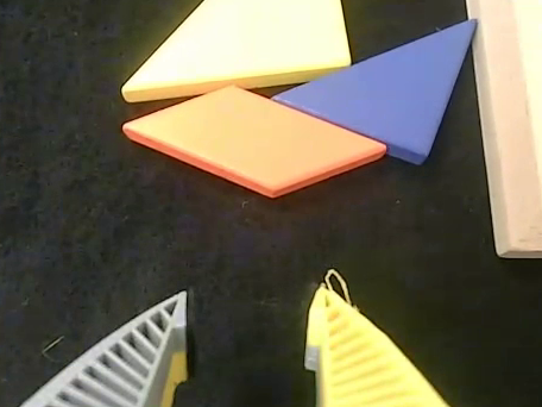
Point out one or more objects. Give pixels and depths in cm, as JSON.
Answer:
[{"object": "yellow triangle", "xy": [258, 25], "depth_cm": 16.7}, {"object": "orange parallelogram", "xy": [252, 142], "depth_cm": 15.4}, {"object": "square wooden tray", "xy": [528, 126], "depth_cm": 16.0}, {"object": "blue triangle", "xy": [395, 91], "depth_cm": 16.2}]

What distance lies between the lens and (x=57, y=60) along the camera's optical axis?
0.168m

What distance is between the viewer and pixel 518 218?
15.1 centimetres

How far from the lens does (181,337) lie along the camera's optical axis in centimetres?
11.7

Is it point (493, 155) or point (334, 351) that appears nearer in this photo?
point (334, 351)

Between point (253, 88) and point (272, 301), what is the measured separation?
0.064m

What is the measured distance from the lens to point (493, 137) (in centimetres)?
16.0

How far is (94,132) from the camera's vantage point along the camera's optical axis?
0.161 metres

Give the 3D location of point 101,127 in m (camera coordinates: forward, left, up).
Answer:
(0.162, 0.051, 0.023)

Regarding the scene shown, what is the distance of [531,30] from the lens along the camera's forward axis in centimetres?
17.0

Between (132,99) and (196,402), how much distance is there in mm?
90

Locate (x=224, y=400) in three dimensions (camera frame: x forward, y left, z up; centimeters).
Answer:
(14.0, 1.2, -5.2)

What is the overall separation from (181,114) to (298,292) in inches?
2.40

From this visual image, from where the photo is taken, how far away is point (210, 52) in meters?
0.164

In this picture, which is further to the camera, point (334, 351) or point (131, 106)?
point (131, 106)

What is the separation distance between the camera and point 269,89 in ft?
0.545

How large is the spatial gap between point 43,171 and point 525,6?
15.3cm
